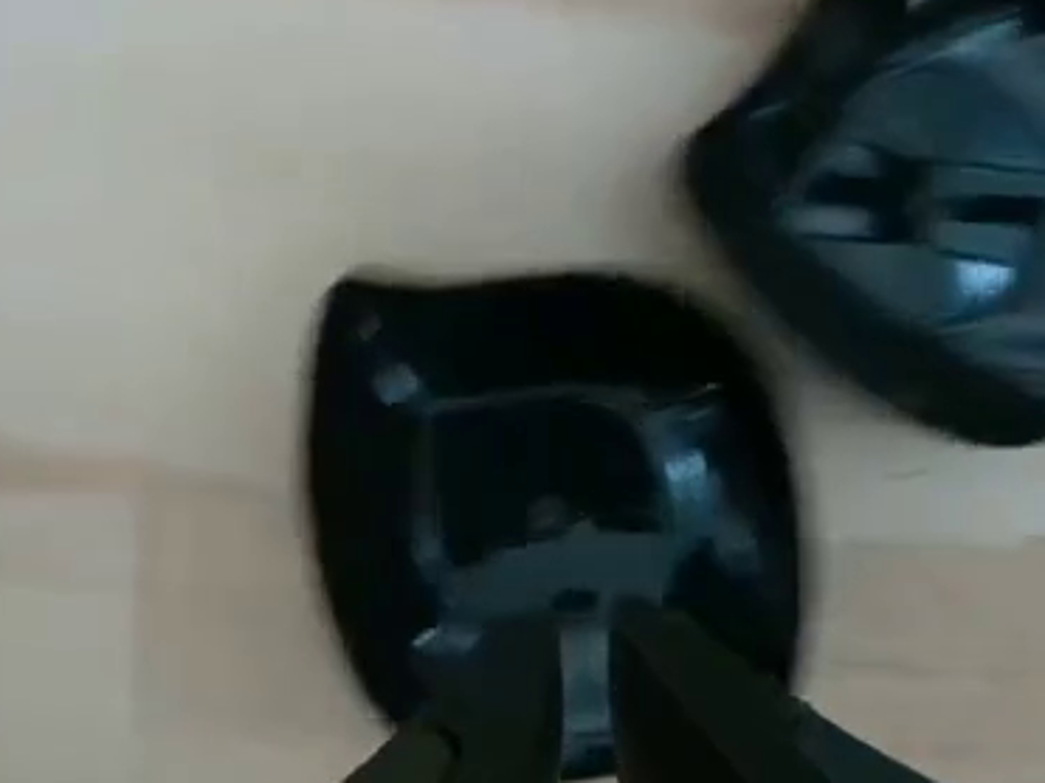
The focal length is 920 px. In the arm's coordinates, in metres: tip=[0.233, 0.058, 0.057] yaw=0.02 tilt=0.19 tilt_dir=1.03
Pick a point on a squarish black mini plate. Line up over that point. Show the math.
Squarish black mini plate: pixel (539, 460)
Going straight down, the gripper lands at: (519, 524)
Error right in the picture ≈ 0.003 m
Error up in the picture ≈ 0.012 m
Picture right, in the arm's axes = (cos(yaw), sin(yaw)) = (cos(0.02), sin(0.02)) = (1.000, 0.020)
Picture up, in the arm's axes = (-sin(yaw), cos(yaw)) = (-0.020, 1.000)
Move = error right × picture right + error up × picture up = 0.003 × (1.000, 0.020) + 0.012 × (-0.020, 1.000) = (0.003, 0.012) m
Goal = tip + move = (0.233, 0.058) + (0.003, 0.012) = (0.236, 0.070) m
Distance to move = √(0.003² + 0.012²) = 0.012 m
Already lined up (within 0.02 m)? 0.012 < 0.02, so yes
